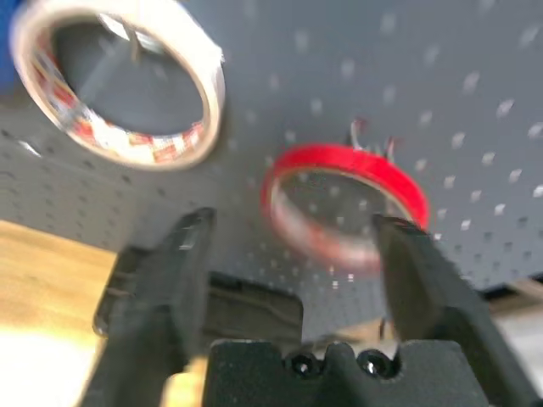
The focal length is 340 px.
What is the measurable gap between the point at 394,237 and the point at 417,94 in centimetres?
8.7

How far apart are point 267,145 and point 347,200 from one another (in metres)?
0.070

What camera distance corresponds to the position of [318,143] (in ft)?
0.627

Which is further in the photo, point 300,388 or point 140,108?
point 140,108

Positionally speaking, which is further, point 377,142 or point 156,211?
point 156,211

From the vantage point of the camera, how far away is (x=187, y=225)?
0.357 feet

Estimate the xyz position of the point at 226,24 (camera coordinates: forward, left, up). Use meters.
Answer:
(0.143, 0.017, 0.077)

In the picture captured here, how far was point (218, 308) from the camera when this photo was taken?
340mm

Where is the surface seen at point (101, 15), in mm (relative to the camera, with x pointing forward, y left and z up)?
(128, 63, 72)

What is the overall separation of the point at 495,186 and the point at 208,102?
0.178 meters

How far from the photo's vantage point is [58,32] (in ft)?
0.483

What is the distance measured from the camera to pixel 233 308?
34.8cm

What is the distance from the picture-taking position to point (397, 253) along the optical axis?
10.6 cm

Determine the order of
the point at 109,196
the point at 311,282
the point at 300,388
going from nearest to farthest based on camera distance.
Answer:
the point at 300,388 → the point at 109,196 → the point at 311,282

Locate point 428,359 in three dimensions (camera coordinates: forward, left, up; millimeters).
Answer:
(61, -30, -28)

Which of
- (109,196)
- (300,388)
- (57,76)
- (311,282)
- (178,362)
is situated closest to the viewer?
(300,388)

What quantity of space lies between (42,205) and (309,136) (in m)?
0.231

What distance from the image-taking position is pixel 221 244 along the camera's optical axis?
0.298 metres

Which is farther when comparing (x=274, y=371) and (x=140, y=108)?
(x=140, y=108)

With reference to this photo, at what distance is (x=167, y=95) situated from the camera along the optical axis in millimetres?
170

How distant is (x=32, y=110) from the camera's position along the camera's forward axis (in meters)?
0.191

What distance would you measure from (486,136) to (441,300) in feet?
0.438

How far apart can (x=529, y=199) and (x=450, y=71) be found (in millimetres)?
118
